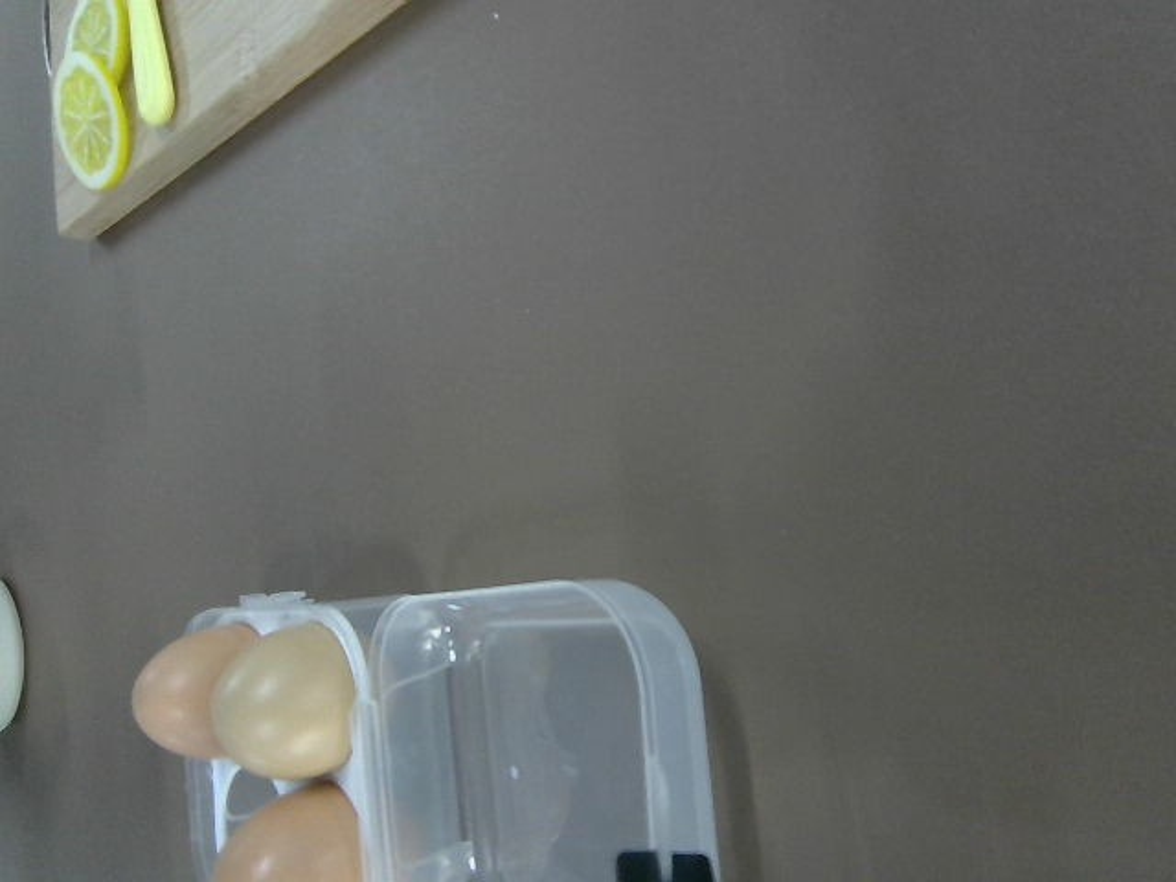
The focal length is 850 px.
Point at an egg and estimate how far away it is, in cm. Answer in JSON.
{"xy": [177, 680], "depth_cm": 25.7}
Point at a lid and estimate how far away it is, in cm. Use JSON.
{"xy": [541, 754], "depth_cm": 23.0}
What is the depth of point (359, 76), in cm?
29.4
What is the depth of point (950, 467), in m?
0.171
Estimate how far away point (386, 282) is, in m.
0.285
